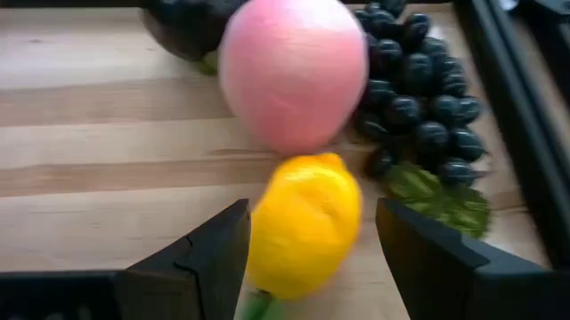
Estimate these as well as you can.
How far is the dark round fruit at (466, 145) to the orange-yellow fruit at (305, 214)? ~0.10 metres
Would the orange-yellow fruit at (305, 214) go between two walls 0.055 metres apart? Yes
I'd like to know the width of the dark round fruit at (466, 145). ~0.02 metres
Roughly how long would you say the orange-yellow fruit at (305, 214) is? ~0.07 metres
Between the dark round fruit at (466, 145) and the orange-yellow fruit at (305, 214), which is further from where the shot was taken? The dark round fruit
